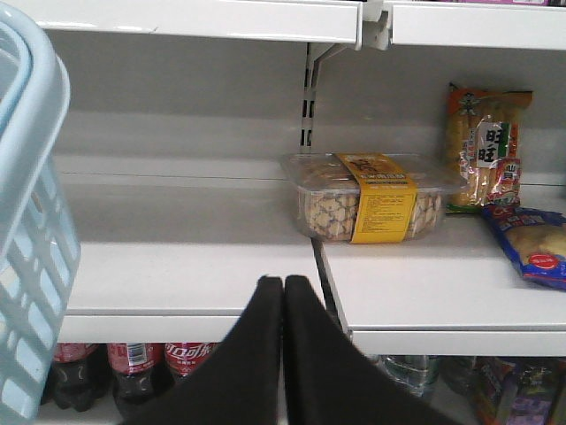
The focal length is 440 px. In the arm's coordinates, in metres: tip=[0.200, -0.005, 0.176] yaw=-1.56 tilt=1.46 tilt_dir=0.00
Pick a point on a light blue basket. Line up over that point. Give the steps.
Light blue basket: at (40, 250)
Where the gripper would land: below the picture
Error right in the picture ≈ -0.111 m
Error up in the picture ≈ 0.079 m
Picture right, in the arm's axes = (cos(yaw), sin(yaw)) = (cos(-1.56), sin(-1.56)) = (0.011, -1.000)
Picture up, in the arm's axes = (-sin(yaw), cos(yaw)) = (1.000, 0.011)
Move = error right · picture right + error up · picture up = -0.111 · (0.011, -1.000) + 0.079 · (1.000, 0.011) = (0.078, 0.112) m
Goal = tip + move = (0.200, -0.005) + (0.078, 0.112) = (0.278, 0.107) m
Distance to move = √(0.078² + 0.112²) = 0.136 m
Lined up before moving (within 0.02 m)? 0.136 ≥ 0.02, so no
